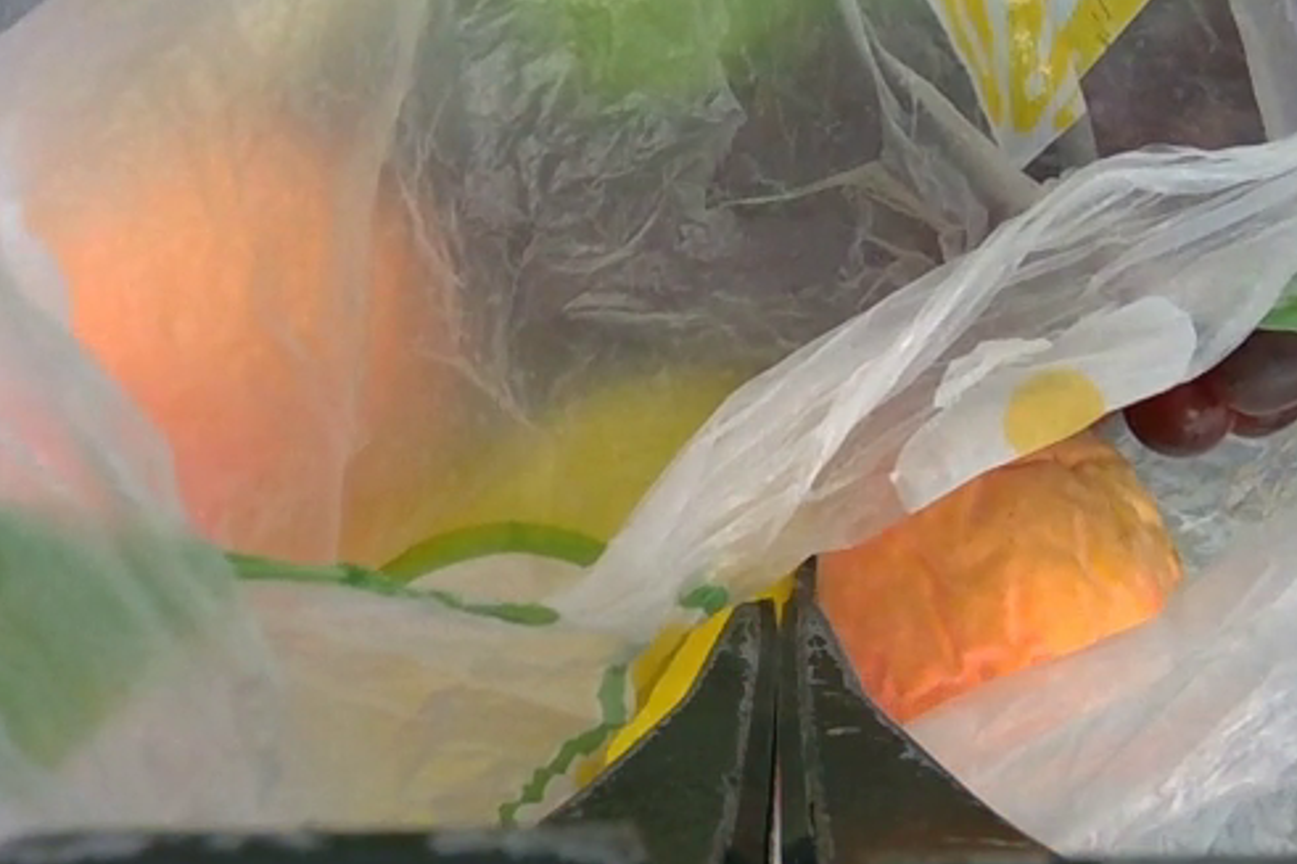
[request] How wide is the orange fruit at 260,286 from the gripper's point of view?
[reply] 0.060 metres
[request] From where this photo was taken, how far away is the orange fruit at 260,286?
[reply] 0.209 metres
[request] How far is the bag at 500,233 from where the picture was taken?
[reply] 0.209 metres
